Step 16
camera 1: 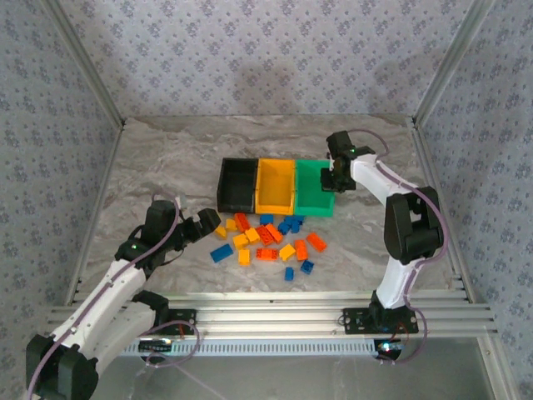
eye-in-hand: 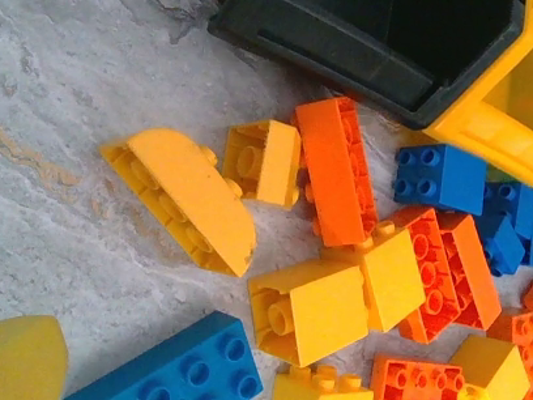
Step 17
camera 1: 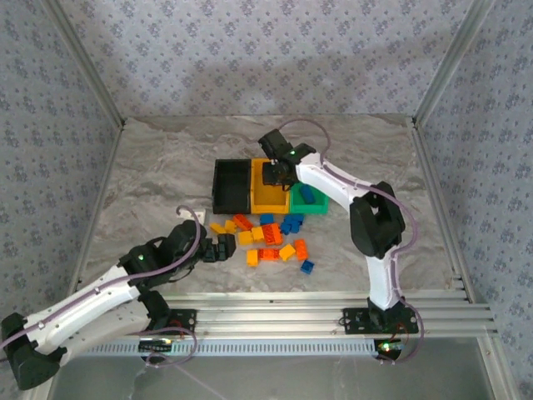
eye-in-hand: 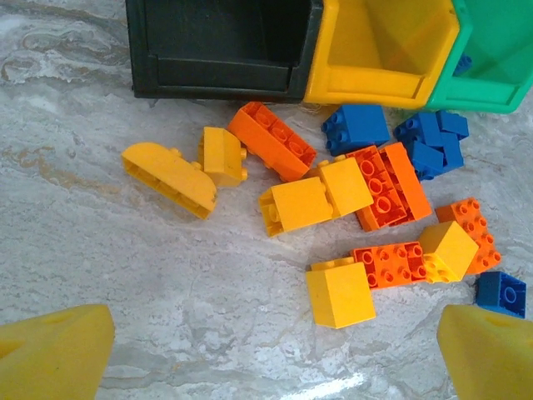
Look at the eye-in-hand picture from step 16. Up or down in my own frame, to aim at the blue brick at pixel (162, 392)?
Down.
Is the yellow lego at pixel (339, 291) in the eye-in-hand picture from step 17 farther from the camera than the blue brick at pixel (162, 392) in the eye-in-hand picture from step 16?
Yes.
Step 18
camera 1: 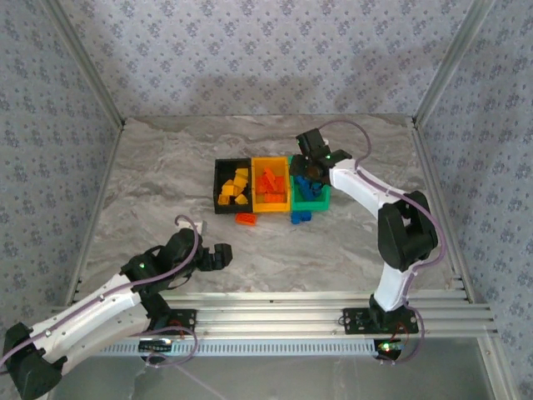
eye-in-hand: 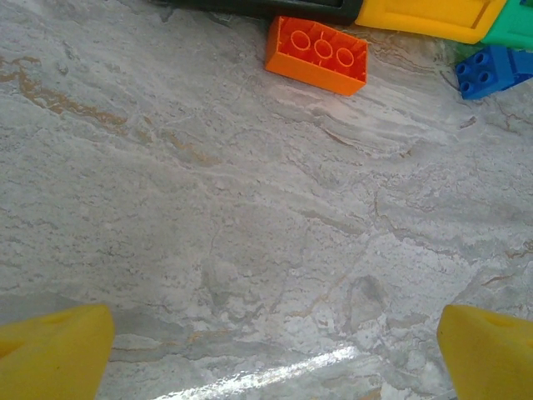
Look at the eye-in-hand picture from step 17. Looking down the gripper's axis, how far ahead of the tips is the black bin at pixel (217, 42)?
22.7 cm.
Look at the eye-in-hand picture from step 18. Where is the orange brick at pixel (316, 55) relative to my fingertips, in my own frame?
Right: 2.5 cm; up: 6.6 cm; forward: 15.0 cm.
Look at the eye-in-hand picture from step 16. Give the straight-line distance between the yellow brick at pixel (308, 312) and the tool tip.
11.5 cm.
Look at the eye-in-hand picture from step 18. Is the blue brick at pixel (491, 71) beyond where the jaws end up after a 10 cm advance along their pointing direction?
Yes.
